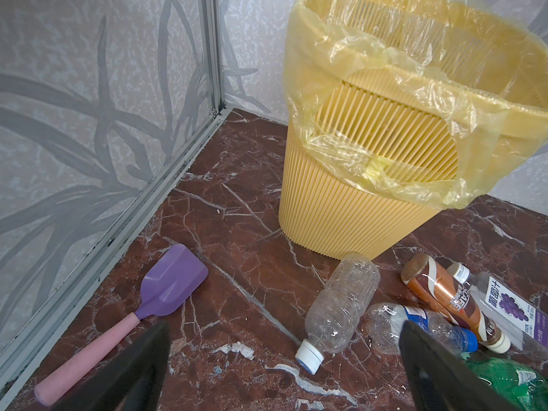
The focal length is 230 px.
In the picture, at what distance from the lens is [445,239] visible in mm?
455

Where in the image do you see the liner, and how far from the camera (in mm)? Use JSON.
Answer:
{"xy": [347, 54], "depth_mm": 155}

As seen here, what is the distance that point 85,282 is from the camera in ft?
1.150

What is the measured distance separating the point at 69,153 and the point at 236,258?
0.273 m

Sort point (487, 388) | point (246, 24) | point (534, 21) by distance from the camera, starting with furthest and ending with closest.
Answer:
point (246, 24), point (534, 21), point (487, 388)

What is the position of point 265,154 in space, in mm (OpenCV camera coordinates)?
(-19, -108, 526)

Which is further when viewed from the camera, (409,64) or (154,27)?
(154,27)

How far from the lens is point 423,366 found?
0.077m

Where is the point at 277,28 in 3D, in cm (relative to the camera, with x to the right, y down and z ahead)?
(0.8, -34.3, 47.6)

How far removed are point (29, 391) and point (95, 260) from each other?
17.0 cm

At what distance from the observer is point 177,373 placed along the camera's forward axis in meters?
0.294

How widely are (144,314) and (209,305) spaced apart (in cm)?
8.3

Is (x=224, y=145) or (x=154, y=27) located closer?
(x=154, y=27)

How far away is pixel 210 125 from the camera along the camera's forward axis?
55.7 cm

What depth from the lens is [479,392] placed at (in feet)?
0.188

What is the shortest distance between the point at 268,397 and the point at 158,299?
0.188 metres

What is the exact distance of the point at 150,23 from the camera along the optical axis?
1.262 ft

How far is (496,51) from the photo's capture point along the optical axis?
0.886 ft
